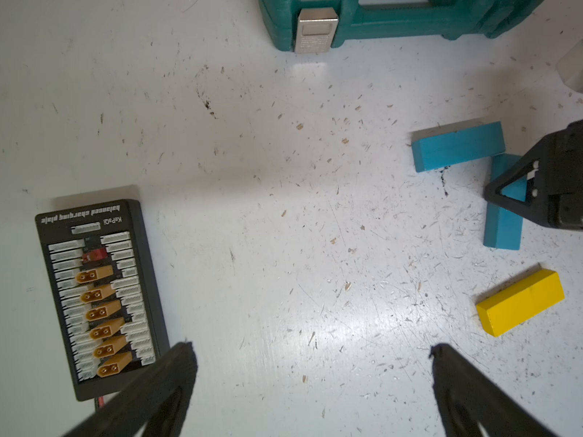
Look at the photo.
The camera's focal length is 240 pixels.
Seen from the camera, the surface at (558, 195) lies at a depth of 6.2 inches.
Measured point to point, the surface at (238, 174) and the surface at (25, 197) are 6.9 inches apart.
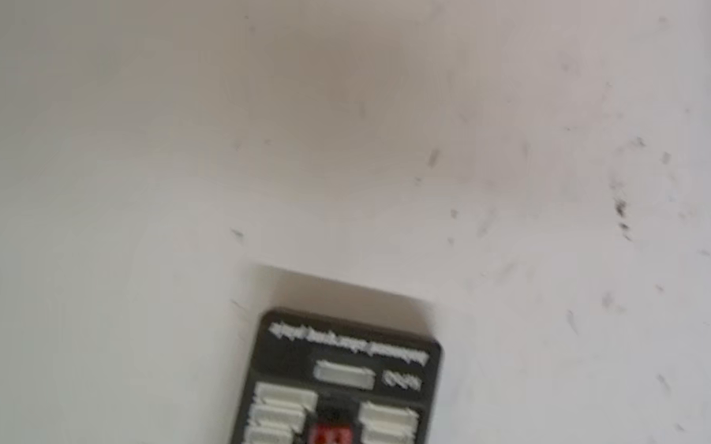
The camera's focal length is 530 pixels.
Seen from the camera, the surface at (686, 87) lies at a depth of 8.8 inches.
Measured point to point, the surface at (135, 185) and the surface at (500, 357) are 6.2 inches apart.
